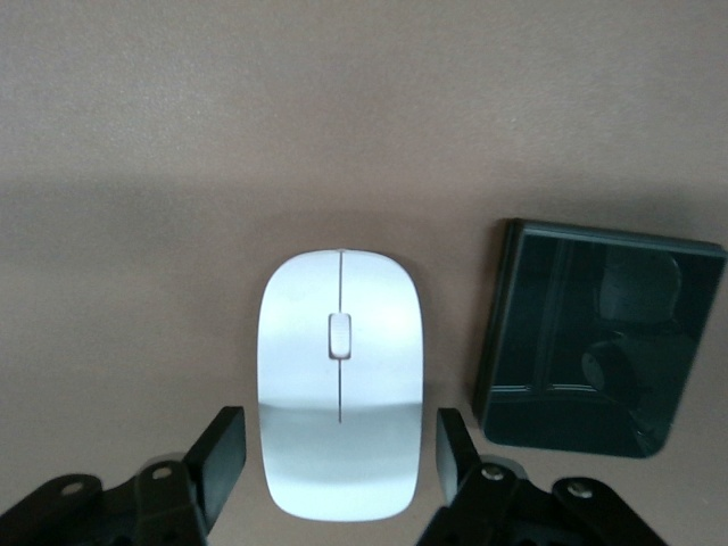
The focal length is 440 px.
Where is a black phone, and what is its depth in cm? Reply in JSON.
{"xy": [597, 342], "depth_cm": 15.3}
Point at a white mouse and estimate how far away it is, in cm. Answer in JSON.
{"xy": [339, 393], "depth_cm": 14.5}
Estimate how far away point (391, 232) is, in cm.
15.7
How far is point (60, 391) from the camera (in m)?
0.172
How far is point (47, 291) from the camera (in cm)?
16.2
